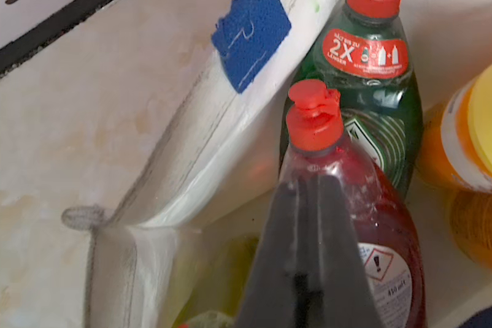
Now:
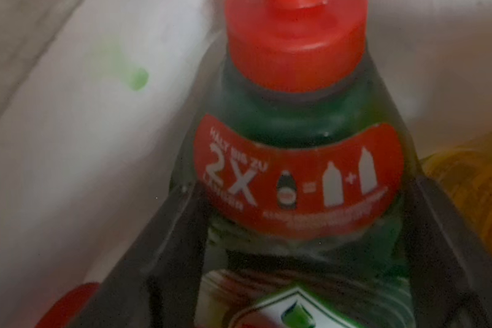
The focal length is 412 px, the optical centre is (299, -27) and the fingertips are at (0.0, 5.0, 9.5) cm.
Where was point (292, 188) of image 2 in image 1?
[367, 55]
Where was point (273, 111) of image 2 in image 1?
[364, 24]
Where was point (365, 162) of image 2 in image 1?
[394, 51]
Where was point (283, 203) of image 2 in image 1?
[362, 60]
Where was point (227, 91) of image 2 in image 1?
[344, 17]
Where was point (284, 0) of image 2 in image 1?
out of view
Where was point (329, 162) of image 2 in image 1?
[382, 46]
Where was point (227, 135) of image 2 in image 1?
[343, 34]
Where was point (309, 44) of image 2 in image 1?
out of view
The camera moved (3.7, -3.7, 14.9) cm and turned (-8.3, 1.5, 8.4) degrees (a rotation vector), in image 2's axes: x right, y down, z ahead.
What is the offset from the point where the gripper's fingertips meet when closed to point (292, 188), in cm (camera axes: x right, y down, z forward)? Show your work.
Match in image 1: (367, 55)
Lens distortion: small
With the camera's turn undone = (367, 55) rotated by (8.3, -1.5, -8.4) degrees = (362, -15)
Parallax in y = -15 - 188 = -203 px
Pixels from centre = -15 - (-27) = 12 px
Depth = (focal length * move down - pixels from centre * move ahead) / parallax = (412 * (-3.7) - 12 * 14.9) / (-203) = (-1524.4 - 178.8) / (-203) = -1703.2 / (-203) = 8.4 cm
Right of the camera ≈ -0.1 cm
Down from the camera ≈ 4.1 cm
From the fingertips = (right, down, depth) - fingertips = (-0.1, 4.1, 8.4) - (0.0, 5.0, 9.5) = (-0.1, -0.9, -1.1) cm
Would the fingertips close on that exact spot? maybe
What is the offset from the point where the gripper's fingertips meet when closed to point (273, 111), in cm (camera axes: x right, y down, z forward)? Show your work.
Match in image 1: (364, 24)
Lens distortion: small
With the camera's turn undone = (364, 24) rotated by (8.3, -1.5, -8.4) degrees = (355, -45)
Parallax in y = -45 - 111 = -156 px
Pixels from centre = -45 - (-27) = -18 px
Depth = (focal length * move down - pixels from centre * move ahead) / parallax = (412 * (-3.7) - (-18) * 14.9) / (-156) = (-1524.4 - (-268.2)) / (-156) = -1256.2 / (-156) = 8.1 cm
Right of the camera ≈ -0.5 cm
Down from the camera ≈ 2.5 cm
From the fingertips = (right, down, depth) - fingertips = (-0.5, 2.5, 8.1) - (0.0, 5.0, 9.5) = (-0.5, -2.5, -1.4) cm
Would the fingertips close on that exact spot? no
